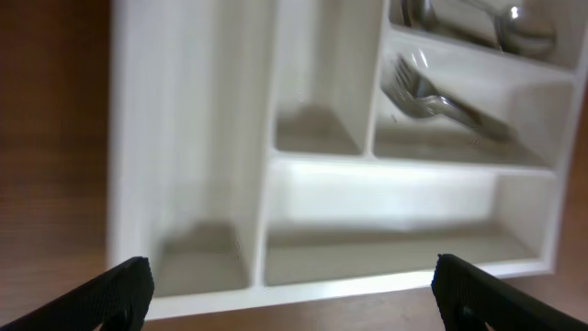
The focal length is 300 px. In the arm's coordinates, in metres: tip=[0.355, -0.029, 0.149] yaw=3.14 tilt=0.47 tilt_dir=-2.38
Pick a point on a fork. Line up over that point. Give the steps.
Fork: pixel (415, 85)
Where the gripper would land: (227, 182)
Gap right in the picture: about 0.180 m
Gap up in the picture: about 0.085 m
Picture right, in the arm's axes = (cos(yaw), sin(yaw)) = (cos(3.14), sin(3.14)) = (-1.000, 0.002)
Picture up, in the arm's axes = (-sin(yaw), cos(yaw)) = (-0.002, -1.000)
Move = gap right * picture right + gap up * picture up = 0.180 * (-1.000, 0.002) + 0.085 * (-0.002, -1.000) = (-0.180, -0.085) m
Goal = tip + move = (0.355, -0.029) + (-0.180, -0.085) = (0.175, -0.114) m
Length of the move = sqrt((-0.180)^2 + (-0.085)^2) = 0.199 m
Already lined up (within 0.02 m)? 0.199 >= 0.02, so no
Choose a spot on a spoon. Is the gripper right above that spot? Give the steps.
Spoon: pixel (525, 28)
Where the gripper would land: (227, 182)
Gap right in the picture: about 0.323 m
Gap up in the picture: about 0.154 m
Picture right, in the arm's axes = (cos(yaw), sin(yaw)) = (cos(3.14), sin(3.14)) = (-1.000, 0.002)
Picture up, in the arm's axes = (-sin(yaw), cos(yaw)) = (-0.002, -1.000)
Move = gap right * picture right + gap up * picture up = 0.323 * (-1.000, 0.002) + 0.154 * (-0.002, -1.000) = (-0.323, -0.153) m
Goal = tip + move = (0.355, -0.029) + (-0.323, -0.153) = (0.032, -0.182) m
Length of the move = sqrt((-0.323)^2 + (-0.153)^2) = 0.357 m
Lined up (within 0.02 m)? 0.357 >= 0.02, so no
